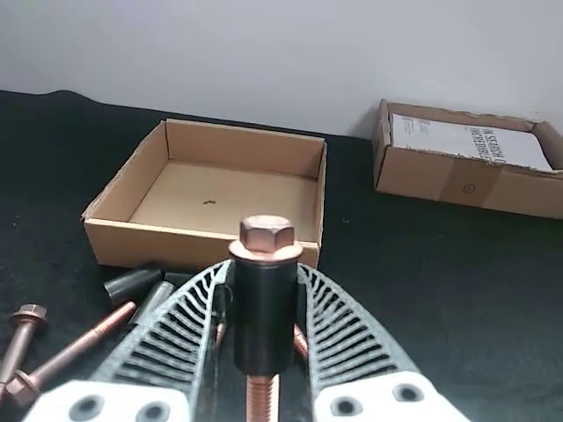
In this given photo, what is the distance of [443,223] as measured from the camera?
384 mm

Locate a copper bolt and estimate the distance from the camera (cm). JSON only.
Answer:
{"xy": [265, 238], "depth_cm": 11.7}

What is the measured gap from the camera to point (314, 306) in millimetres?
108

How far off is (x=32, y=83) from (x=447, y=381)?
56.5cm

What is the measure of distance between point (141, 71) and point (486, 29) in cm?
38.7

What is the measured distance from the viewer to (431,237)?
14.37 inches

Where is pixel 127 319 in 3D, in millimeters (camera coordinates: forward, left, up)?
(271, 103, -76)

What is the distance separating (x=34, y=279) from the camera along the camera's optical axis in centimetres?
30.8

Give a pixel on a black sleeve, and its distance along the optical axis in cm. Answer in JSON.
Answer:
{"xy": [262, 308], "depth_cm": 11.7}

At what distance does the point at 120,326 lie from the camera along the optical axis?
267 millimetres

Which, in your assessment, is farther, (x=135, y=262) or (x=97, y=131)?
(x=97, y=131)

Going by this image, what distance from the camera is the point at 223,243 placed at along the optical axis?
284mm

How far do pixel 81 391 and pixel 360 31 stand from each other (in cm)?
43.4

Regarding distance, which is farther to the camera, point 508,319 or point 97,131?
point 97,131

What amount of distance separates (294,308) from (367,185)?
1.087ft

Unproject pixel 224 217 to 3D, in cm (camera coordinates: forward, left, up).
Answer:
(37.4, 5.1, -1.0)

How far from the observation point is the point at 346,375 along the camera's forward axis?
85 millimetres

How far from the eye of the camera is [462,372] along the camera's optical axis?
0.253 meters
